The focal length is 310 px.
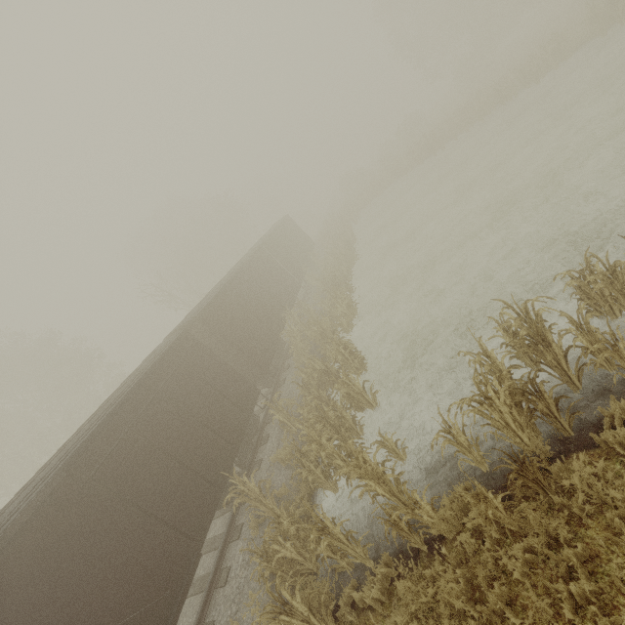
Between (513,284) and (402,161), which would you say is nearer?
(513,284)

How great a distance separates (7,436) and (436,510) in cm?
3293

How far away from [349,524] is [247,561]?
9.40 ft

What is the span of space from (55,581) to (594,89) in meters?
24.9

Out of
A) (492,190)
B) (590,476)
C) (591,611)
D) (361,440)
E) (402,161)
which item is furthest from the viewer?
(402,161)

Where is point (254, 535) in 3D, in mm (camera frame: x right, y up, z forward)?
(-1556, -5975, 8367)

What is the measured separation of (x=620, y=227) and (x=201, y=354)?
1265cm

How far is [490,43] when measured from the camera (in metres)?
32.1

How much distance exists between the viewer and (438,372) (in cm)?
891

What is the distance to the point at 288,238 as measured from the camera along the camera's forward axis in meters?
24.4

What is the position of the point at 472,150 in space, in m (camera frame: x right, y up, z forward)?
(10.87, 11.00, 21.27)

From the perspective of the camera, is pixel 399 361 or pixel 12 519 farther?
pixel 399 361

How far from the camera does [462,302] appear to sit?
10.6 m

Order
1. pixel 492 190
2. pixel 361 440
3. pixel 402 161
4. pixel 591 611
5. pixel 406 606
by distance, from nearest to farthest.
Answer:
1. pixel 591 611
2. pixel 406 606
3. pixel 361 440
4. pixel 492 190
5. pixel 402 161

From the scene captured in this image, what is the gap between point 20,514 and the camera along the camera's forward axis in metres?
5.51

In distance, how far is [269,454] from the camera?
34.8ft

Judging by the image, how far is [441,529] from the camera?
5215 millimetres

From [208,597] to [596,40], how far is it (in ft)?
103

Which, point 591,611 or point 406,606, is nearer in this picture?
point 591,611

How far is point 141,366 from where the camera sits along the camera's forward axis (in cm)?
1004

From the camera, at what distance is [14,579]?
5.13m
